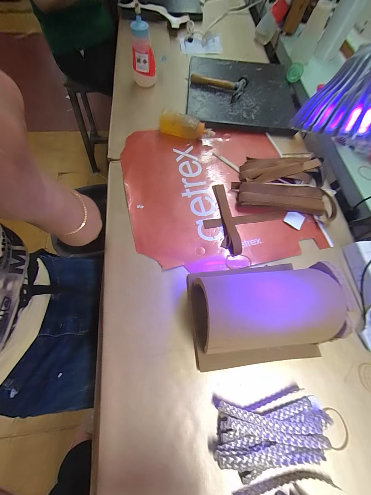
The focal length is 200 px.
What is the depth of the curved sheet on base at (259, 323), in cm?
30.6
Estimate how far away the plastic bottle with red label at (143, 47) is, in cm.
55.2
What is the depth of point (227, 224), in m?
0.424
